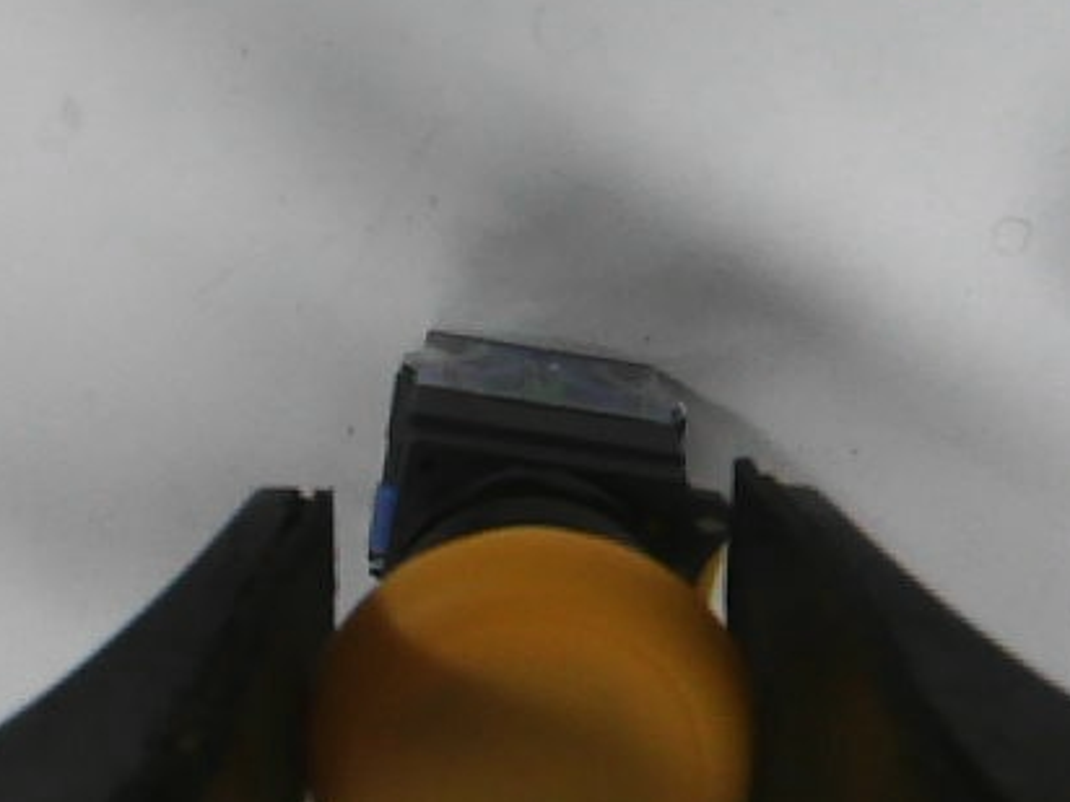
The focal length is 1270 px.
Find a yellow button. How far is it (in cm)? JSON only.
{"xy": [533, 709], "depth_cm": 10.6}
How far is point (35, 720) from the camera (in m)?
0.080
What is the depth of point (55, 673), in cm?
18.7
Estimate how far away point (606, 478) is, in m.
0.141
